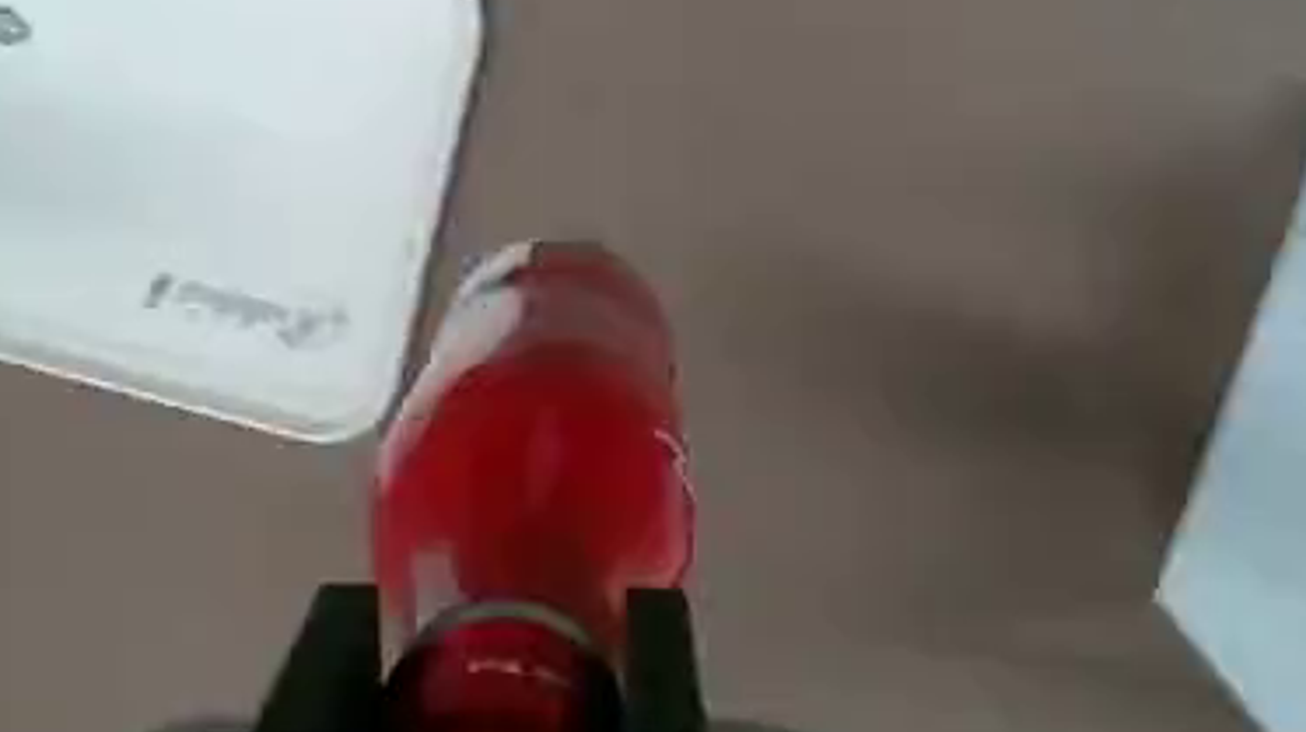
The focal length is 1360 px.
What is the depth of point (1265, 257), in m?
0.571
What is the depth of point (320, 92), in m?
0.574
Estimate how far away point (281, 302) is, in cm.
59.2
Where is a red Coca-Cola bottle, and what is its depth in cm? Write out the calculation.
Pixel: (537, 502)
Opposite edges: (377, 579), (633, 585)
Span in the image = sqrt((633 - 377)**2 + (585 - 579)**2) = 256 px
Physical span ~ 3.4 cm
Depth = focal length * physical span / span in the image = 1360 * 3.4 / 256 = 18.1 cm
